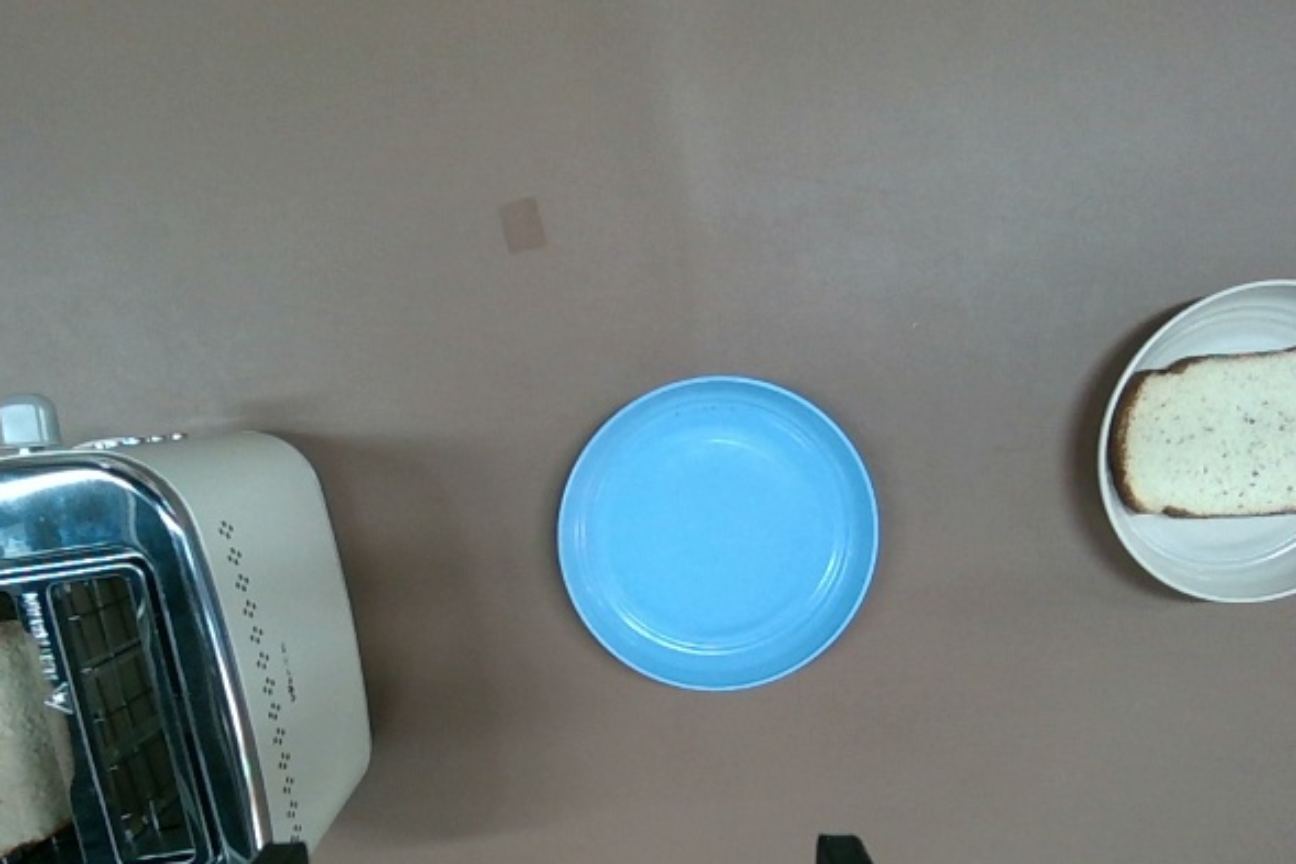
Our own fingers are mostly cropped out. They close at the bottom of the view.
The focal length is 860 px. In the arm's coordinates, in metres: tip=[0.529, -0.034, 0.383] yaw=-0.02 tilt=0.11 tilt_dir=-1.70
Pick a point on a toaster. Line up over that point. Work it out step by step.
Toaster: pixel (168, 568)
Spot straight below the gripper: (613, 514)
Gap right in the image ≈ -0.191 m
Gap up in the image ≈ 0.010 m (as if seen from straight overhead; perspective puts the point's pixel below the landing spot)
Image right, in the arm's axes = (cos(yaw), sin(yaw)) = (cos(-0.02), sin(-0.02)) = (1.000, -0.020)
Image up, in the arm's axes = (-sin(yaw), cos(yaw)) = (0.020, 1.000)
Move = gap right · image right + gap up · image up = -0.191 · (1.000, -0.020) + 0.010 · (0.020, 1.000) = (-0.191, 0.014) m
New position = tip + move = (0.529, -0.034) + (-0.191, 0.014) = (0.338, -0.020) m
Distance to move = √((-0.191)² + 0.014²) = 0.192 m
Lined up to begin with (within 0.02 m)? 0.192 ≥ 0.02, so no
